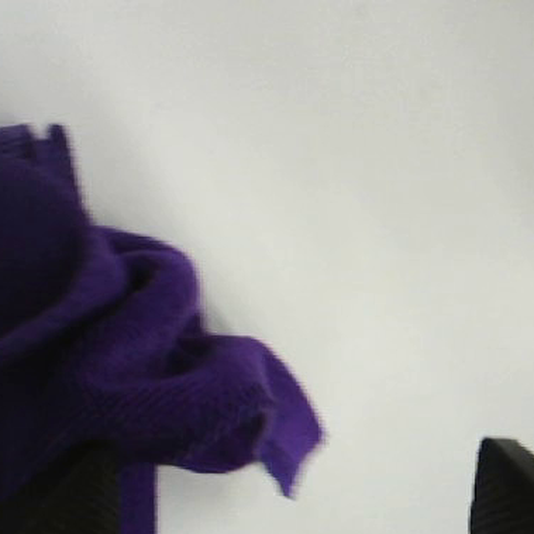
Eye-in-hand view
how to center the jaws on the towel seen at x=0, y=297? left or right, up or down, how much
left: 61 mm and up: 22 mm
fingertips to the towel seen at x=0, y=297, forward component along the gripper's axis only?
37 mm
